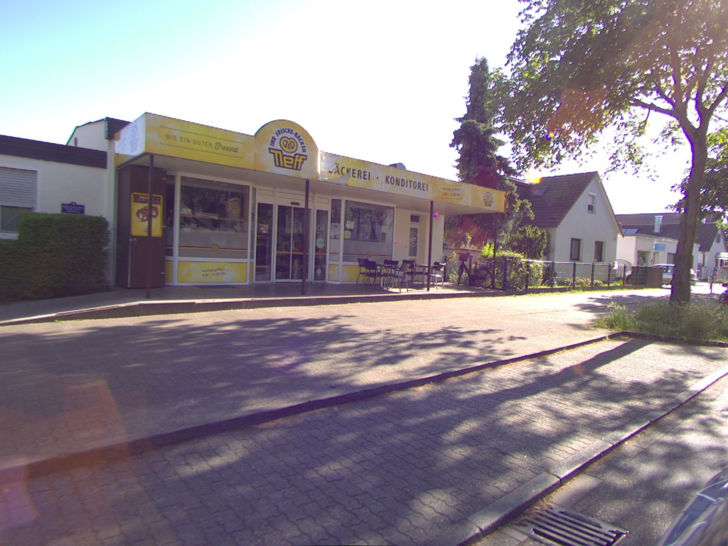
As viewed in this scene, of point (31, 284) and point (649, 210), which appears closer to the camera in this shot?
point (31, 284)

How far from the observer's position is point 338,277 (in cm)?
1363

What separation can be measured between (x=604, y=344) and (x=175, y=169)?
9506 millimetres

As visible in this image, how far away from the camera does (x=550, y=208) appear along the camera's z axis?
82.5 ft

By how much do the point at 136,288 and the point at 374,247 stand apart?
7.42 meters

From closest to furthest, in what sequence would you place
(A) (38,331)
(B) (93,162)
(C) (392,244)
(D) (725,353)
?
(A) (38,331)
(D) (725,353)
(B) (93,162)
(C) (392,244)

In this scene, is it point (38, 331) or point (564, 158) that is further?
point (564, 158)

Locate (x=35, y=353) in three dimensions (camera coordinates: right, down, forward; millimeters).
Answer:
(-3756, 887, 5040)

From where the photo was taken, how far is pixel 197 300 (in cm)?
845

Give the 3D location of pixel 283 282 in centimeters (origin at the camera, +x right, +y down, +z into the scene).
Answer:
(-215, 24, 1198)

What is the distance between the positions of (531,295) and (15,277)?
1423cm

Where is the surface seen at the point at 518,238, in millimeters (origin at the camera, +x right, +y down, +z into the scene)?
(6932, -1504, 20539)

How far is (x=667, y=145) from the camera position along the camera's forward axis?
13153 mm

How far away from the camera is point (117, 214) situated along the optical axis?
1009 cm

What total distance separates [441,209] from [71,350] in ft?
46.4

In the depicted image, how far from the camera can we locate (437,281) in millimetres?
15445

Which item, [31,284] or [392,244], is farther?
[392,244]

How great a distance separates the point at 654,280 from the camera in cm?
2657

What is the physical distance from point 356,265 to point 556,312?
18.8ft

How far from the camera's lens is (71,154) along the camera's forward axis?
9479mm

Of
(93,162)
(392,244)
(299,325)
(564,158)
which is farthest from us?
(392,244)

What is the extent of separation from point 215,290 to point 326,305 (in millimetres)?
2392

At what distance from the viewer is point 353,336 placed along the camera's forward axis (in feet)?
23.1
